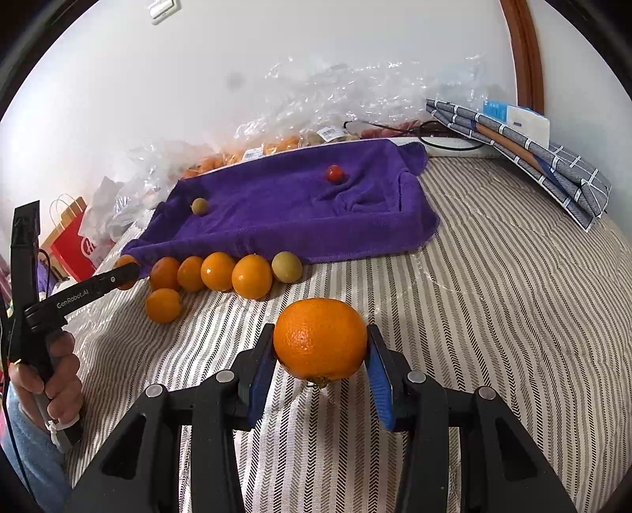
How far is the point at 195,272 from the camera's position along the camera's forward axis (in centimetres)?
19.9

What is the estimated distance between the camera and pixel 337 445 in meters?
0.100

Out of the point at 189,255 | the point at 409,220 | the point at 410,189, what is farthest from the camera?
the point at 189,255

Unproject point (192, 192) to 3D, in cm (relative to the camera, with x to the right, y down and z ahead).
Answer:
(-21.2, -12.5, 34.8)

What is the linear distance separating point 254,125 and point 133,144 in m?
0.409

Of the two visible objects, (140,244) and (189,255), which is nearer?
(189,255)

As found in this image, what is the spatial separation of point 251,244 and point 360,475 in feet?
0.598

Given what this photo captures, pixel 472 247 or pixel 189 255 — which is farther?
pixel 189 255

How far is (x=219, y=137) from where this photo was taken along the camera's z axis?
483 mm

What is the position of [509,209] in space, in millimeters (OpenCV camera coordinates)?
(204, -63, 199)

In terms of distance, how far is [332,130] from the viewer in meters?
0.376

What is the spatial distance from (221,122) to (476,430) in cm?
63.3

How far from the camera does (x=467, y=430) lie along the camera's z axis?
57 millimetres

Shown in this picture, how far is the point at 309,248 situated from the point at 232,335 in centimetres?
9.0

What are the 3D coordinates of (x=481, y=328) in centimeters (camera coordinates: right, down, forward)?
(10.3, 3.8, 12.7)

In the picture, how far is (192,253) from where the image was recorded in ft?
0.703

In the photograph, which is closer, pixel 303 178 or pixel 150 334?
pixel 150 334

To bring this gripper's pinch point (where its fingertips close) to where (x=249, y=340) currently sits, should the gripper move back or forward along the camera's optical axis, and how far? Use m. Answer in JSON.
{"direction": "forward", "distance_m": 0.032}

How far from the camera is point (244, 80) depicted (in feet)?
1.302

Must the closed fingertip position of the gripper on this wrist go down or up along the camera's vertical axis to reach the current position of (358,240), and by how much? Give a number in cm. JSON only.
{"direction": "up", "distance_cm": 5.7}

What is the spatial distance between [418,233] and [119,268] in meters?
0.276

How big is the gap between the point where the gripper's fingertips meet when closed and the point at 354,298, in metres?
0.048

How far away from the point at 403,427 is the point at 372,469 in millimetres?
54

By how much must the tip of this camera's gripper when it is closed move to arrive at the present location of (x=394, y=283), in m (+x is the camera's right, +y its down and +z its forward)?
(0.052, -0.026, 0.041)

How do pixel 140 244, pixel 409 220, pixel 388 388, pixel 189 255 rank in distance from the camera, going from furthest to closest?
pixel 140 244 > pixel 189 255 > pixel 409 220 > pixel 388 388

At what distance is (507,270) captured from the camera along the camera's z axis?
0.150 metres

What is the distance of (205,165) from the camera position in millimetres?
457
